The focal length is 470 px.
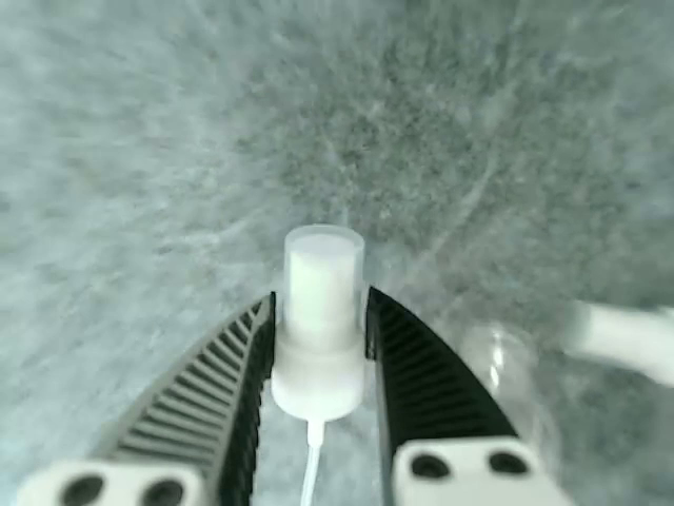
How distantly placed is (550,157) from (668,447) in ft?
0.362

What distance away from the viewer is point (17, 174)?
0.131 meters

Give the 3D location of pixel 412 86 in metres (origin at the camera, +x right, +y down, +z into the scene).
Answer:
(0.019, -0.043, 0.120)

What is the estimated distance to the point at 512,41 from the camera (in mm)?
115

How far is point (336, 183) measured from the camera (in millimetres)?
129

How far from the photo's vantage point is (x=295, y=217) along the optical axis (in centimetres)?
13.2

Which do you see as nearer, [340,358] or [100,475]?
[100,475]

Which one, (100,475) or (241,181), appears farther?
(241,181)

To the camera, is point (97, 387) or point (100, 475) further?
point (97, 387)

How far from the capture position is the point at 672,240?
0.436ft

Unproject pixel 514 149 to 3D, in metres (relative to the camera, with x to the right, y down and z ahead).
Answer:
(0.046, -0.028, 0.124)

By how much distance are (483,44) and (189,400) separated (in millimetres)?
105

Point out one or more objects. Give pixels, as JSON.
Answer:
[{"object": "clear bottle", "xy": [508, 369]}]

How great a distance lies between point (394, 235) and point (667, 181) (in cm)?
7.4

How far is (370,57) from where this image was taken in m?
0.117

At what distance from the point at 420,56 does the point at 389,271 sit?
0.188 ft

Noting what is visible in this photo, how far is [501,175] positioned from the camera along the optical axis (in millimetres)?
127

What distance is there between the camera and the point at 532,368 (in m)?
0.147
